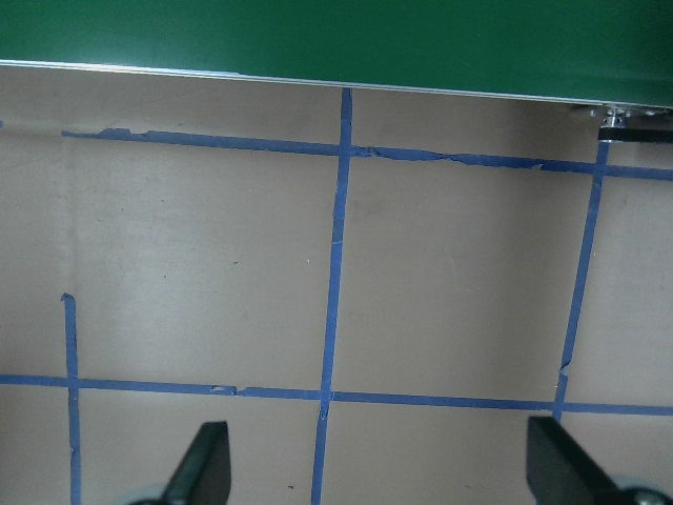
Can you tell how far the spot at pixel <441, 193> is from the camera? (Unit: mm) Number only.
454

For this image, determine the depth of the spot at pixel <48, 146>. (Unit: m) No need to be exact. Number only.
0.43

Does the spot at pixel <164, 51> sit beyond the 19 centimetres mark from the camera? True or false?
True.

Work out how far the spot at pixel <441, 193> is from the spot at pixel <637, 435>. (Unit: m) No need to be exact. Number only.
0.34

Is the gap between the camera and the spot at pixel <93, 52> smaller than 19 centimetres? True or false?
False.

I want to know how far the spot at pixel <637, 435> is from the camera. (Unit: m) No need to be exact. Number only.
0.51

